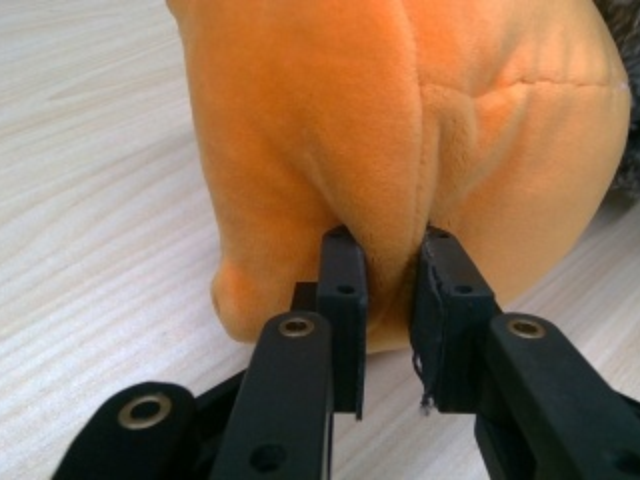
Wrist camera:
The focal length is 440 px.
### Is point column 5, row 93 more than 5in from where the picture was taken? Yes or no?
yes

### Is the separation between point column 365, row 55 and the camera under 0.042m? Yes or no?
no

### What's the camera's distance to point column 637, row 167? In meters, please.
The camera is 0.148m from point column 637, row 167.

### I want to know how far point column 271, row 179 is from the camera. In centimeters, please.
It's 9.3cm away.

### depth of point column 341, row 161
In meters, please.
Point column 341, row 161 sits about 0.082m away.

